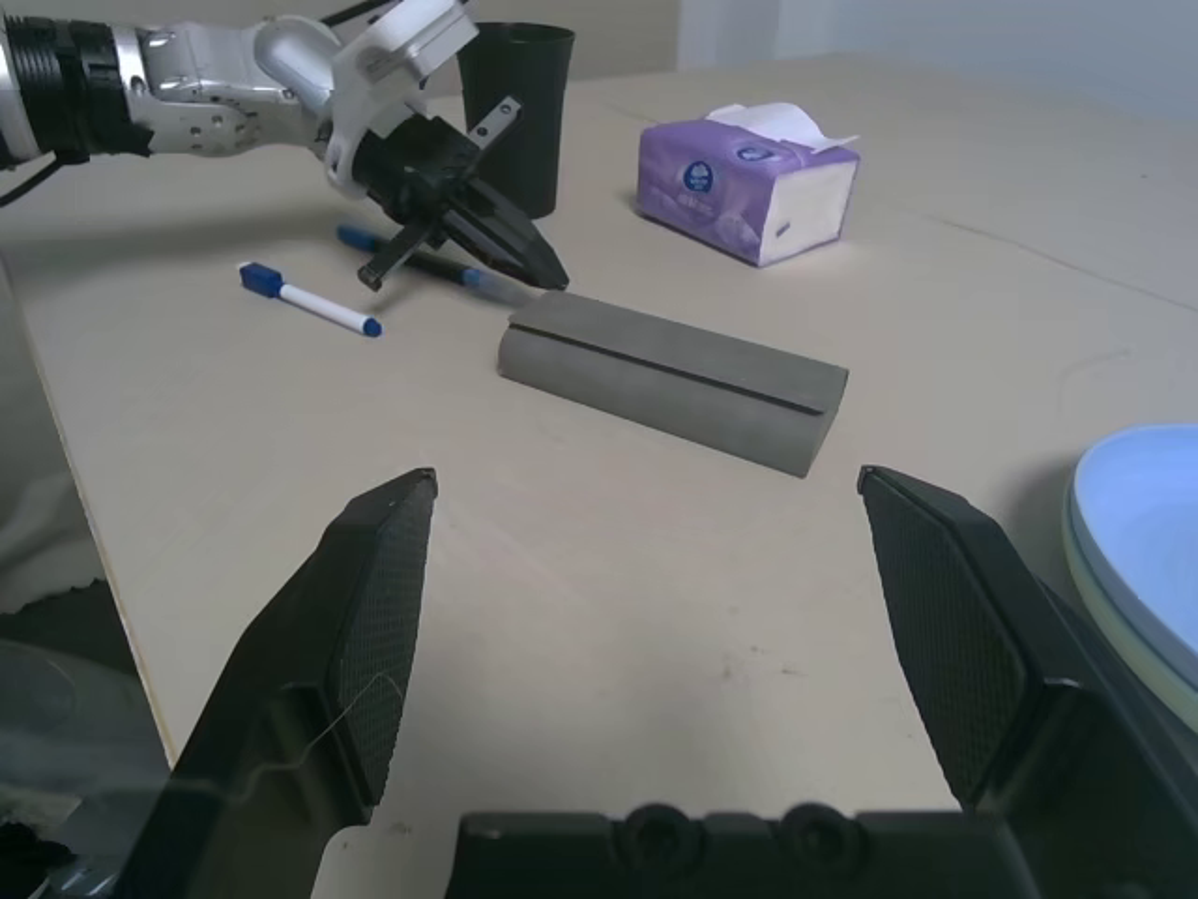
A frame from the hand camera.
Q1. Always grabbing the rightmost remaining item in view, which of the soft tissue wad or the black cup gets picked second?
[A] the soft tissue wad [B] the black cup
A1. [B]

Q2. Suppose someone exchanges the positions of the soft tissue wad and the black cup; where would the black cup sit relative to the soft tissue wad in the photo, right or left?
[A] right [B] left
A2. [A]

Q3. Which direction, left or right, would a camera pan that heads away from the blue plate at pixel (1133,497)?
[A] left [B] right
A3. [A]

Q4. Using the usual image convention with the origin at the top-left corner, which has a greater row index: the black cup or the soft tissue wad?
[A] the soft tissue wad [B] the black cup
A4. [A]

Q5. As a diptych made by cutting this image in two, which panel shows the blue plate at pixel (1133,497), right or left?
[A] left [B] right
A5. [B]

